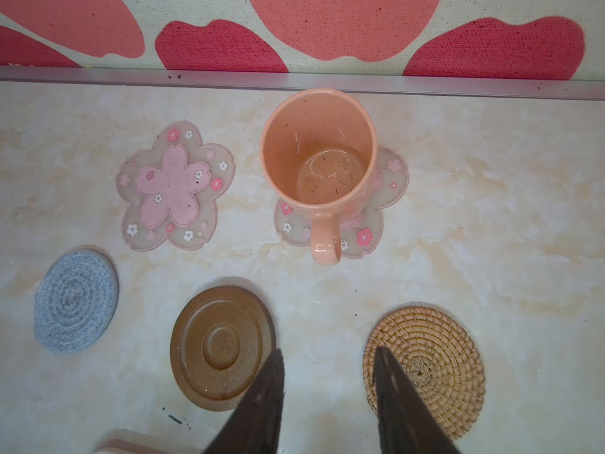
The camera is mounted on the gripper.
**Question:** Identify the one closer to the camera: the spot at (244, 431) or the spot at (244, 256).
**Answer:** the spot at (244, 431)

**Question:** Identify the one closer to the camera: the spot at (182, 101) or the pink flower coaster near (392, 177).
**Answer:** the pink flower coaster near (392, 177)

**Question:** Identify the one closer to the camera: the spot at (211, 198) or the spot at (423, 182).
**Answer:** the spot at (423, 182)

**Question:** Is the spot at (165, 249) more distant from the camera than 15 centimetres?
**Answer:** yes

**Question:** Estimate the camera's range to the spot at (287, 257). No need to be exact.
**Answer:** 28 centimetres

